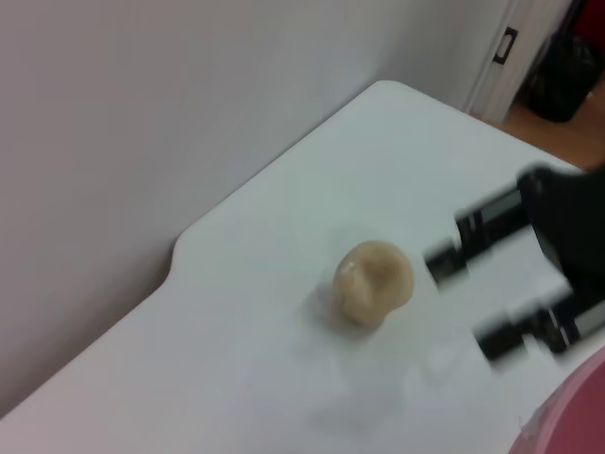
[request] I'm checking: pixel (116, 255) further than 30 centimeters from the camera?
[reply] Yes
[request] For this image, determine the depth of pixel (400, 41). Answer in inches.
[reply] 31.5 inches
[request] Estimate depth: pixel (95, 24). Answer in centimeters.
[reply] 33.9 centimeters
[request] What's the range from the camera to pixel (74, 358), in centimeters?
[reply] 43.6 centimeters
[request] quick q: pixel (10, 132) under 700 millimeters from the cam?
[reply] Yes
